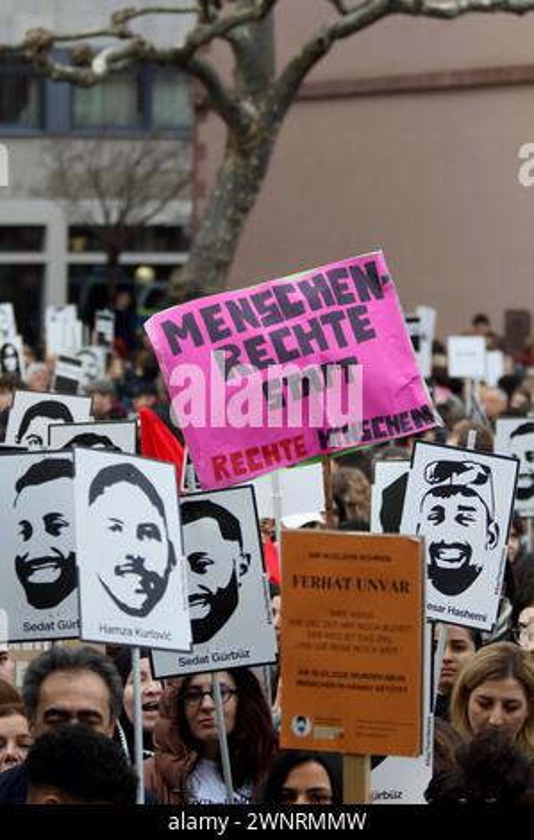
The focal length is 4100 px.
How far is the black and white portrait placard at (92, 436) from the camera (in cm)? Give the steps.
Opposite edges: (48, 437), (136, 437)
Actual size ≈ 34.0 cm
Size in pixels = 136 − 48 = 88 px
Depth = focal length × actual size ÷ size in pixels = 4100 × 34.0 ÷ 88 = 1584.1 cm
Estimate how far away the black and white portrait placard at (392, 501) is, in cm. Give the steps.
Opposite edges: (393, 459), (385, 533)
Actual size ≈ 27.8 cm
Size in pixels = √((393 − 385)² + (533 − 459)²) = 74 px
Depth = focal length × actual size ÷ size in pixels = 4100 × 27.8 ÷ 74 = 1540.3 cm
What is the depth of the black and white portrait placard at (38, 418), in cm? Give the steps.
Opposite edges: (9, 411), (91, 419)
Actual size ≈ 36.7 cm
Size in pixels = √((91 − 9)² + (419 − 411)²) = 82 px
Depth = focal length × actual size ÷ size in pixels = 4100 × 36.7 ÷ 82 = 1835.0 cm
